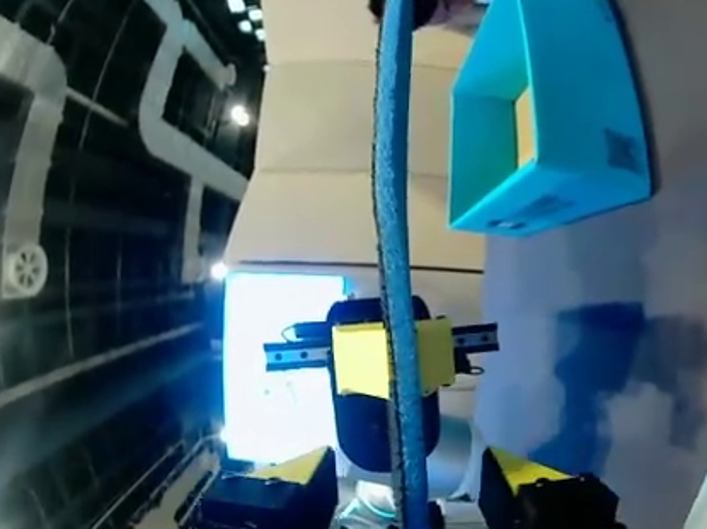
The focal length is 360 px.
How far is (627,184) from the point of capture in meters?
0.269

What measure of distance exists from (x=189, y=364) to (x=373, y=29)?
5710 millimetres

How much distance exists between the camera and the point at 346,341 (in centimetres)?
13.0

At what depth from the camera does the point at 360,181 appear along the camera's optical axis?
7.311ft

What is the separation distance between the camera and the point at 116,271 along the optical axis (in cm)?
404.5

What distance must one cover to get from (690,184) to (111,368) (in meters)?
5.402

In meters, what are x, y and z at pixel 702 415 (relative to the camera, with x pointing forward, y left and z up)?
(0.165, -0.278, -0.112)

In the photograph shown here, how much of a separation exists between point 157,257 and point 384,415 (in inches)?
214.73

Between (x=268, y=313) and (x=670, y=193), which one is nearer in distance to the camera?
(x=670, y=193)

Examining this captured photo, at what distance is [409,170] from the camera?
222.6cm

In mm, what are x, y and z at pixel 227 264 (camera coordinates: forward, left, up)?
(1929, 707, 17)

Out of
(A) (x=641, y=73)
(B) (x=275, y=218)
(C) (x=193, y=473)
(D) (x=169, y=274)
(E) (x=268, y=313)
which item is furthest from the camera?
(C) (x=193, y=473)

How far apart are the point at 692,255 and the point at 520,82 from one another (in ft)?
1.608

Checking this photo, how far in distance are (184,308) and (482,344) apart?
6092 millimetres

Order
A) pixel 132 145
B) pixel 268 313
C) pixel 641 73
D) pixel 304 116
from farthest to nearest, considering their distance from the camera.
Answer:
1. pixel 132 145
2. pixel 304 116
3. pixel 268 313
4. pixel 641 73

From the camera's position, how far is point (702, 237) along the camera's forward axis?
0.638 ft

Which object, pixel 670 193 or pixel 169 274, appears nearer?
pixel 670 193

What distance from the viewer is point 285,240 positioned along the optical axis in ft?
6.552

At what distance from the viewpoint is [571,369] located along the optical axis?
40.3cm

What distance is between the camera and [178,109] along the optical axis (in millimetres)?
4583

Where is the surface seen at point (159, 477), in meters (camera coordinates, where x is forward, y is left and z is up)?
(4.659, 3.482, -3.360)

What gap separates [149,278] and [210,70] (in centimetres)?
341.0
